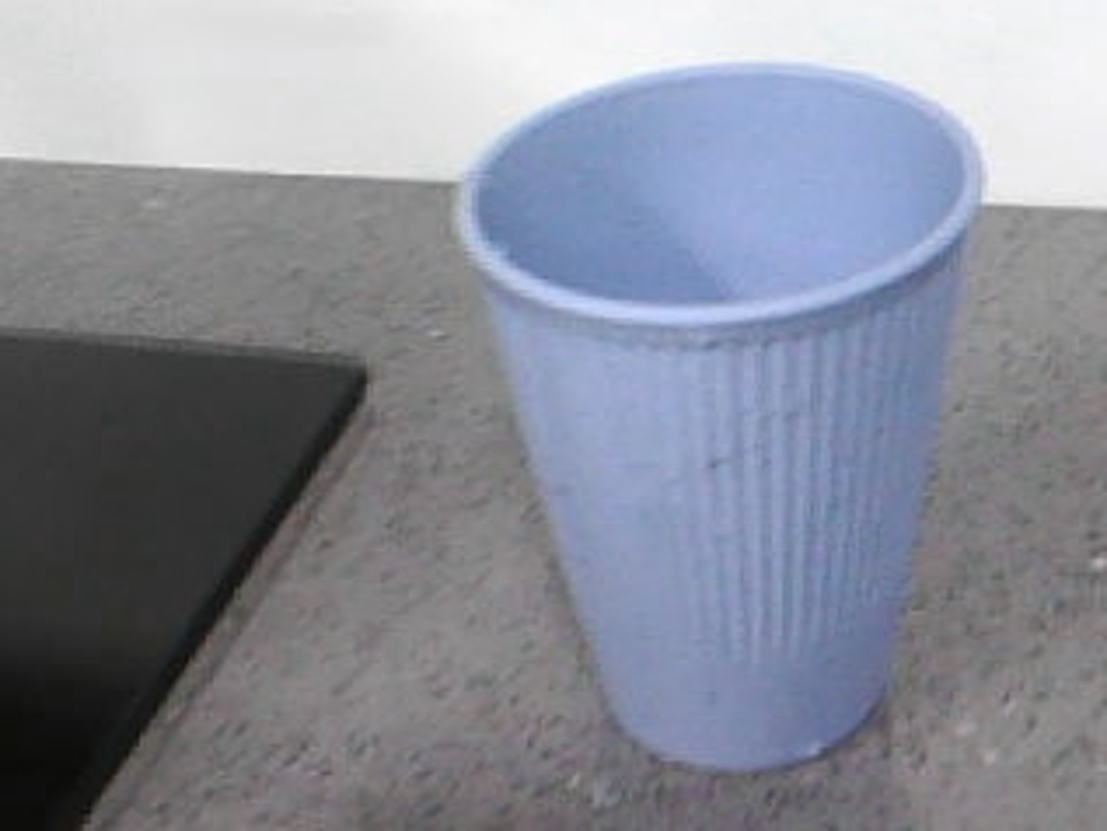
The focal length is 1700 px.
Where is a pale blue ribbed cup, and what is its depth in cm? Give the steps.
Pixel: (717, 249)
Opposite edges: (622, 722), (743, 67)
Apparent span = √((743 - 622)² + (722 - 67)²) = 666 px
Physical span ≈ 12.0 cm
Depth = focal length · physical span / apparent span = 1700 · 12.0 / 666 = 30.6 cm
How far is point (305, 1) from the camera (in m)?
0.487
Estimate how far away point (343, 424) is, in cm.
41.7
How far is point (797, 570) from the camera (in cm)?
27.7
